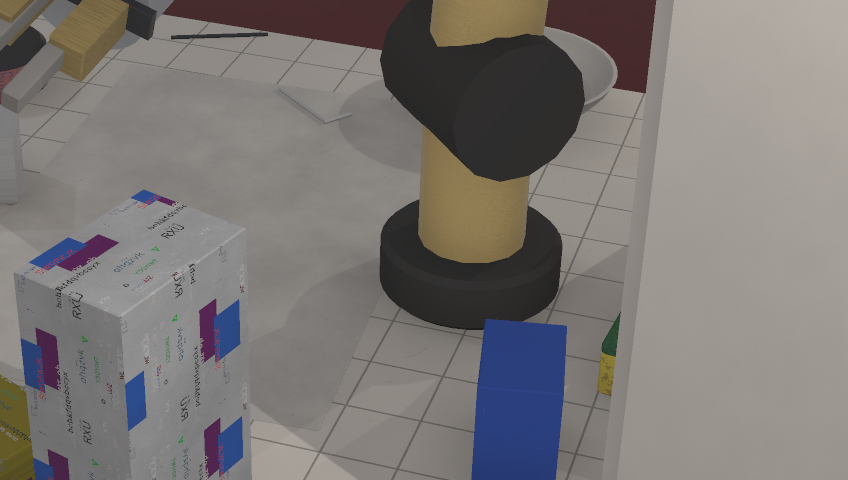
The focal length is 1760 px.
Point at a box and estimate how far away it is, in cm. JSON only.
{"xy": [519, 401], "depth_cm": 90.0}
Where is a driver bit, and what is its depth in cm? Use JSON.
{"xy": [219, 35], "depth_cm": 138.3}
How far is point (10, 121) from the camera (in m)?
1.16
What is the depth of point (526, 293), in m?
1.05
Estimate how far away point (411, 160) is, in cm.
122.8
